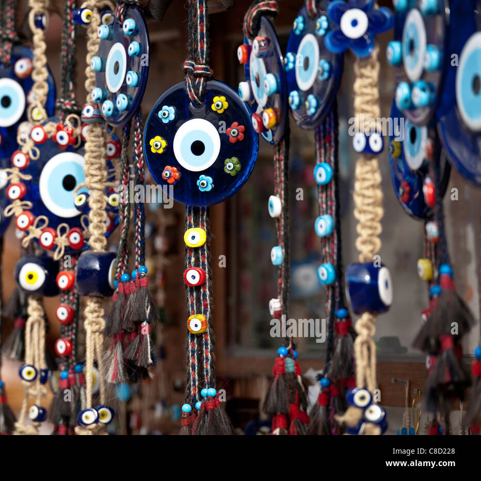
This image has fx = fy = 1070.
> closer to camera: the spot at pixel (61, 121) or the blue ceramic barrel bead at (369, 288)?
blue ceramic barrel bead at (369, 288)
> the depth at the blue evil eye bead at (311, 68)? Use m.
0.638
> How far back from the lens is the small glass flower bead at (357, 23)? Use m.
0.612
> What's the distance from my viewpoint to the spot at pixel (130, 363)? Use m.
0.687
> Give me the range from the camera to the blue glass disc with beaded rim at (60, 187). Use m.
0.736
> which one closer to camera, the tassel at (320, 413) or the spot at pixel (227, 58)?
tassel at (320, 413)
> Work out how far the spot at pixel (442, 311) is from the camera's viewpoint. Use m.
0.606
